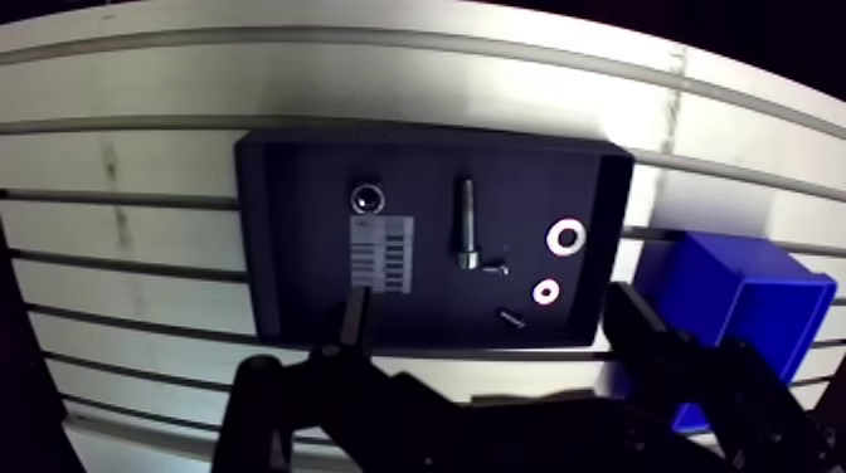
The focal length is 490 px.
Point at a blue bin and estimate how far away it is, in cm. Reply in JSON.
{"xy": [743, 308], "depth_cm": 30.5}
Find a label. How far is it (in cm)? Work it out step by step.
Location: (382, 252)
Endpoints: (350, 254), (412, 254)
Apparent size = 412 - 350 = 62 px
Physical size ~ 3.6 cm
Distance from the camera = focal length * physical size / apparent size = 490 * 3.6 / 62 = 28.5 cm
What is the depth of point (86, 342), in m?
0.32
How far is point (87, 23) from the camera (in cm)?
22.4
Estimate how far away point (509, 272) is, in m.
0.28
